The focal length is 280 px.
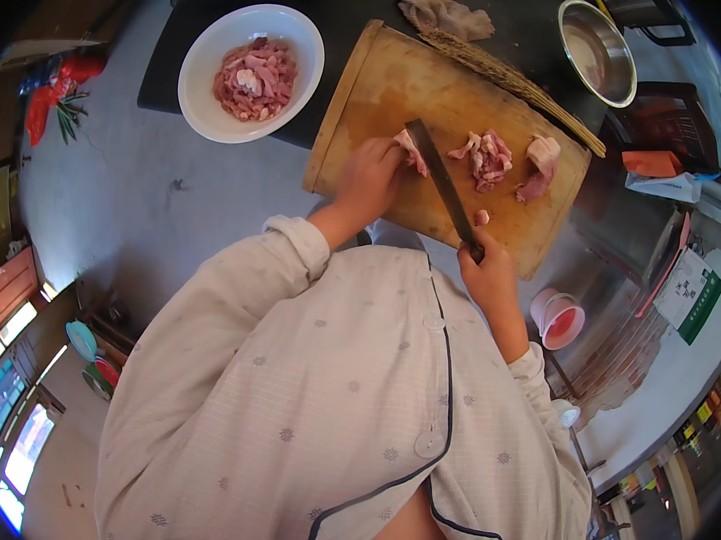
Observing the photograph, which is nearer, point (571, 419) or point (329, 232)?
point (329, 232)

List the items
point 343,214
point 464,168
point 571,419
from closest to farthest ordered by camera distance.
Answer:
point 343,214 < point 464,168 < point 571,419

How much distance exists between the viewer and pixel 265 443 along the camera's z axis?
0.376 ft

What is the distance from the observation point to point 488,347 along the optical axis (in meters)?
0.216

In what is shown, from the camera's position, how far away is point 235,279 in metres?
0.268

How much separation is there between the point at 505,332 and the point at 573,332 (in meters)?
1.612

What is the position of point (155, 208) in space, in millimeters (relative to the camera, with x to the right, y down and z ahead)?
(-1198, -375, 1260)

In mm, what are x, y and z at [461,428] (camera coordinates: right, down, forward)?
(63, 97, 142)

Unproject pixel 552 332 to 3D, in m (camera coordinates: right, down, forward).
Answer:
(1.227, 0.384, 1.425)

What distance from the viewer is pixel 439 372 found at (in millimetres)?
171

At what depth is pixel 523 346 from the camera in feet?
0.996

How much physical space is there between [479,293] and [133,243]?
183.8 cm

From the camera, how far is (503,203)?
43.3 cm

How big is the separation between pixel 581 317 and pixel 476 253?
1620 millimetres

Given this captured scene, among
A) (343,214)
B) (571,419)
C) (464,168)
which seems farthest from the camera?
(571,419)

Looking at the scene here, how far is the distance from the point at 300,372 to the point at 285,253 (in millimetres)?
190

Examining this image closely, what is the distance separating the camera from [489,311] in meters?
0.318

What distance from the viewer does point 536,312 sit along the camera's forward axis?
1.557 m

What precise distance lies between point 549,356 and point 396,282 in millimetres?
1887

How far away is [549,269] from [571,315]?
374 millimetres

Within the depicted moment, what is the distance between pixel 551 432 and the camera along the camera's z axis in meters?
0.231

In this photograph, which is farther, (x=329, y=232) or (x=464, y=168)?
(x=464, y=168)
